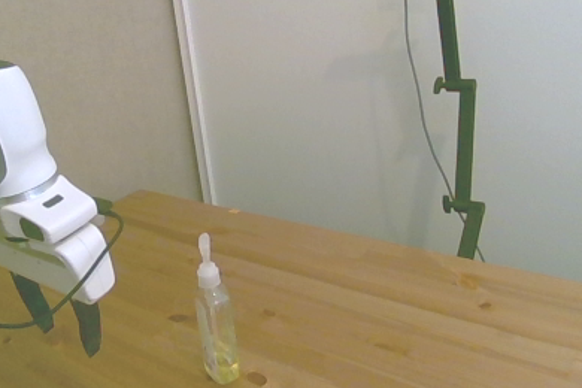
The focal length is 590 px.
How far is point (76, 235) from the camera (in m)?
0.59
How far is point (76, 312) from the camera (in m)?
0.64
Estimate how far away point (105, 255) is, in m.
0.61
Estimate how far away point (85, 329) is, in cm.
65.3
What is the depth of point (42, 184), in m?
0.60
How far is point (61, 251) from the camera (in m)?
0.58
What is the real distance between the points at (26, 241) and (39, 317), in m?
0.15
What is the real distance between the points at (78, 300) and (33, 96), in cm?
22.4
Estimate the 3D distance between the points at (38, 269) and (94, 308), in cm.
7.6
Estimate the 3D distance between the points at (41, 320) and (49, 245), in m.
0.18
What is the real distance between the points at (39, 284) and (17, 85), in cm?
27.0
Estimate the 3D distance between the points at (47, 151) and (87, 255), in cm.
11.7
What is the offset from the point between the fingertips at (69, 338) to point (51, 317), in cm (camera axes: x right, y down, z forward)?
-2.9, -1.7, 2.5
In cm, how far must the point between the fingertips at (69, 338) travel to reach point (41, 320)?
4.4
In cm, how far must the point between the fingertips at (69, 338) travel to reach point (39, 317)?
4.6
